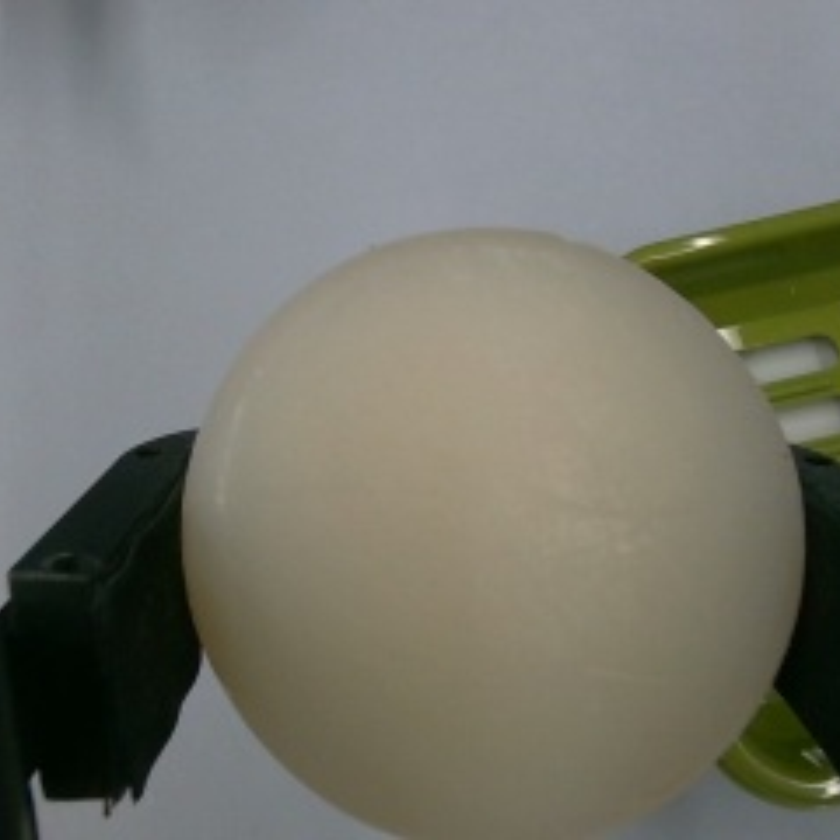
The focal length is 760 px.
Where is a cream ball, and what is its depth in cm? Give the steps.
Location: (495, 505)
Opposite edges: (183, 535), (799, 535)
Size in the image = 799 - 183 = 616 px
Physical size ~ 6.3 cm
Depth = focal length * physical size / size in the image = 760 * 6.3 / 616 = 7.8 cm
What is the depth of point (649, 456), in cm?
7.2
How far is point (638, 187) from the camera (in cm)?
23.4
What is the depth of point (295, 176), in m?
0.250
